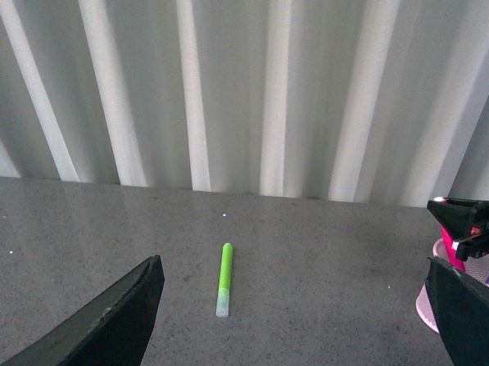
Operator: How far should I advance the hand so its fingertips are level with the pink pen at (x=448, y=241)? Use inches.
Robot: 9.0 in.
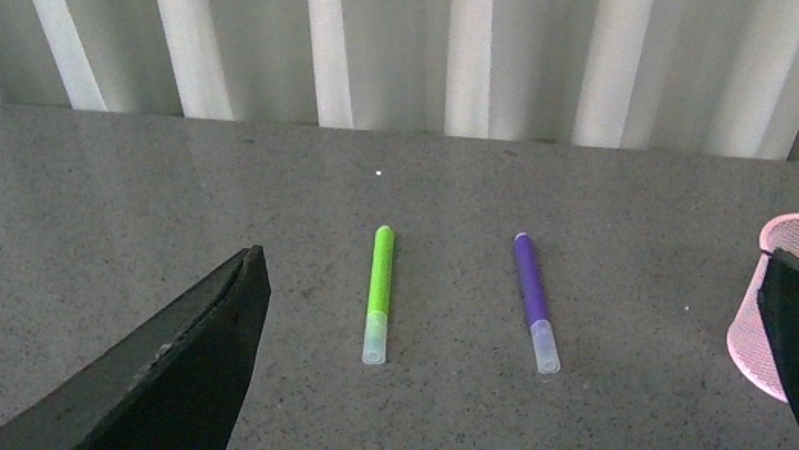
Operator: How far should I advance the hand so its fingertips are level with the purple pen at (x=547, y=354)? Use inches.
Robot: 8.7 in.
